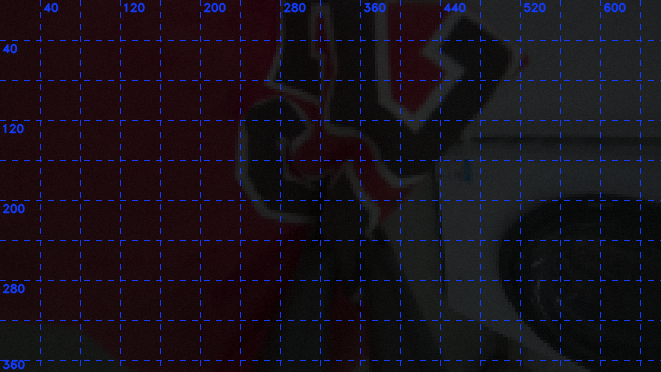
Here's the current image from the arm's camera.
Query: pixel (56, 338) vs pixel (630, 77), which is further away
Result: Pixel (630, 77)
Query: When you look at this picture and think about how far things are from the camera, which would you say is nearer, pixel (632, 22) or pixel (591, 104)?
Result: Pixel (632, 22)
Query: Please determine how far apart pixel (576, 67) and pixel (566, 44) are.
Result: 0.061 meters
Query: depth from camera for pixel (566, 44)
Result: 0.488 meters
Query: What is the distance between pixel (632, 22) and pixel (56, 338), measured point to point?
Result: 0.741 meters
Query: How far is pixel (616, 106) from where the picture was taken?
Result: 0.541 meters
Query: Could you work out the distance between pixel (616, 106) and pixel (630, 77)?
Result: 0.082 meters
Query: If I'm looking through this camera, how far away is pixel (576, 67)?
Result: 0.517 meters
